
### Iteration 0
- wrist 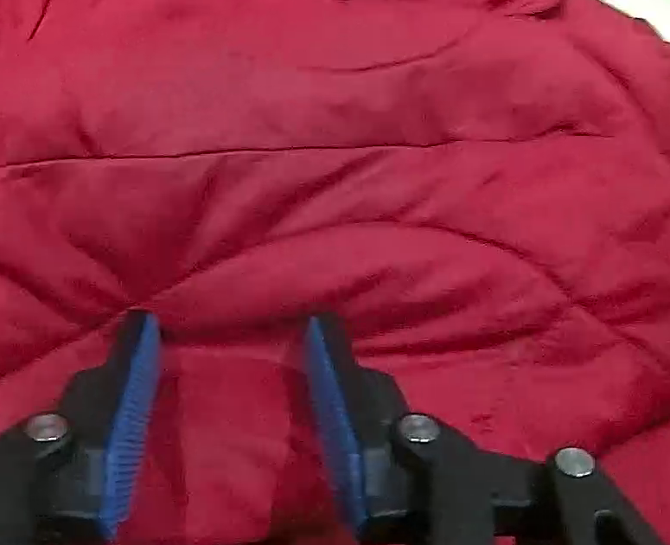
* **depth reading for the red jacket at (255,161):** 11.4 cm

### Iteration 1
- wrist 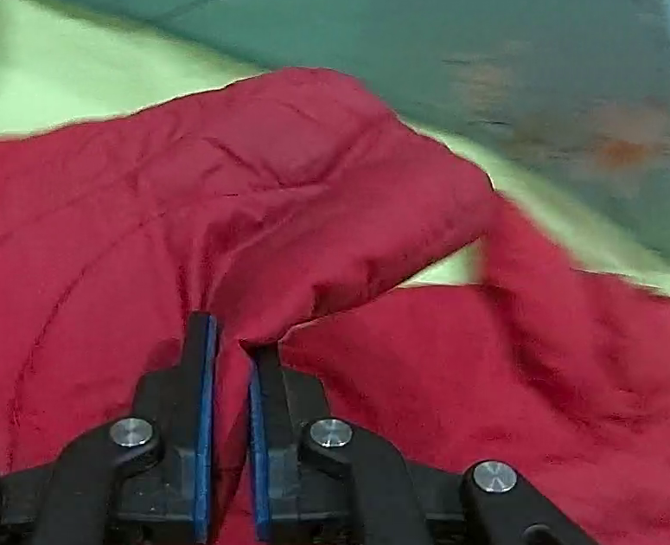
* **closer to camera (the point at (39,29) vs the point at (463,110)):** the point at (39,29)
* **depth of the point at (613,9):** 31.1 cm
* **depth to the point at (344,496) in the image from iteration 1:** 7.5 cm

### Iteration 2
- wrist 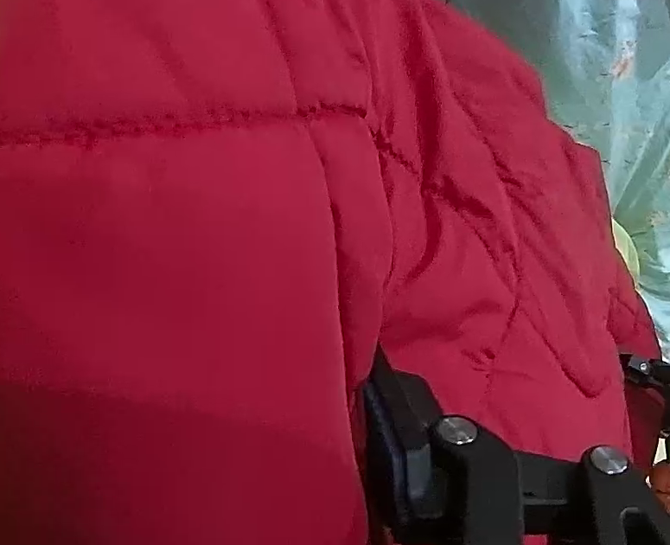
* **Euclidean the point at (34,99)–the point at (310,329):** 5.4 cm

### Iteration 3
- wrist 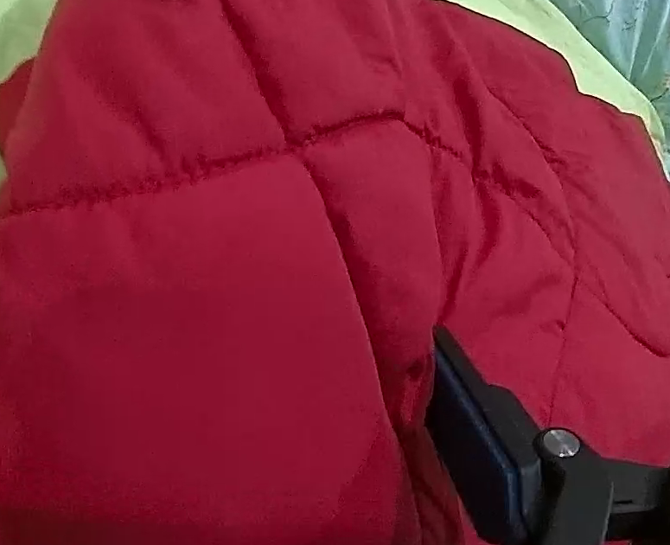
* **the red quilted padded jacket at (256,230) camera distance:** 10.0 cm
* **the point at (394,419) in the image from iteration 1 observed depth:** 25.5 cm
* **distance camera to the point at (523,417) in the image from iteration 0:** 12.4 cm
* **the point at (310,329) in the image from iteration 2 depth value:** 8.1 cm
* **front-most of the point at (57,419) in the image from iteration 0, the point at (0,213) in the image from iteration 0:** the point at (57,419) in the image from iteration 0
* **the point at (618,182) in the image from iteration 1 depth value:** 42.6 cm
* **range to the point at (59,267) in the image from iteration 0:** 10.1 cm
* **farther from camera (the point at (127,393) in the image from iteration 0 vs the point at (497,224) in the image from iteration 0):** the point at (497,224) in the image from iteration 0
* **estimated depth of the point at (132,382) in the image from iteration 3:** 8.2 cm
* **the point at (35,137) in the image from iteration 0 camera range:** 9.9 cm
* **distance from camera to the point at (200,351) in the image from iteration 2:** 6.9 cm
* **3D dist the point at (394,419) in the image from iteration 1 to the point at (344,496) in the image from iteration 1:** 18.6 cm
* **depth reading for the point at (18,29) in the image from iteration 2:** 6.6 cm
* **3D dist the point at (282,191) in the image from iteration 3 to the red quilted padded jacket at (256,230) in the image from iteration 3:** 1.1 cm
